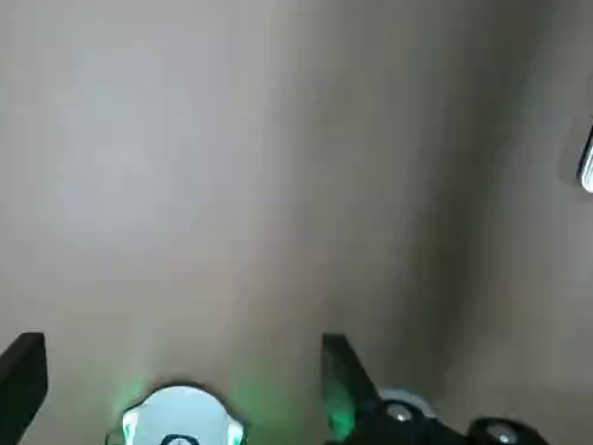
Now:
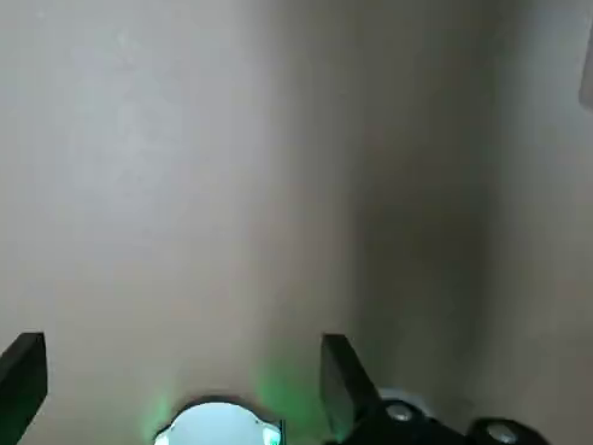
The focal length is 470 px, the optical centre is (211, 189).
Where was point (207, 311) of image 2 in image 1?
[202, 294]
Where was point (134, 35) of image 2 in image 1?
[202, 32]
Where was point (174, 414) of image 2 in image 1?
[146, 392]
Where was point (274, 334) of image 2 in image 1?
[257, 328]
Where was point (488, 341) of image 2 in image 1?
[445, 374]
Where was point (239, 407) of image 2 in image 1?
[209, 395]
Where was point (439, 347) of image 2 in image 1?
[401, 372]
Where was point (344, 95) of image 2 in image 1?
[362, 122]
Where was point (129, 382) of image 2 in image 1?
[112, 351]
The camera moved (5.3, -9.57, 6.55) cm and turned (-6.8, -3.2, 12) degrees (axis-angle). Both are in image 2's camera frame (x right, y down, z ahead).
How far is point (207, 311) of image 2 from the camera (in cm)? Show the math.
In image 1: (202, 294)
Lens distortion: small
Without the rotation = (202, 294) rotated by (6.8, 3.2, -12) degrees = (244, 234)
Disparity in y = 234 - 311 = -77 px
Pixels from centre = 234 - 189 = 45 px
Depth = (focal length · move down - pixels from centre · move ahead) / disparity = (470 · (-9.57) - 45 · 6.55) / (-77) = (-4497.9 - 294.75) / (-77) = -4792.65 / (-77) = 62.2 cm
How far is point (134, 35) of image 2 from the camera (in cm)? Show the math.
In image 1: (202, 32)
Lens distortion: small
Without the rotation = (202, 32) rotated by (6.8, 3.2, -12) degrees = (188, -29)
Disparity in y = -29 - 35 = -64 px
Pixels from centre = -29 - 189 = -218 px
Depth = (focal length · move down - pixels from centre · move ahead) / disparity = (470 · (-9.57) - (-218) · 6.55) / (-64) = (-4497.9 - (-1427.9)) / (-64) = -3070 / (-64) = 48.0 cm
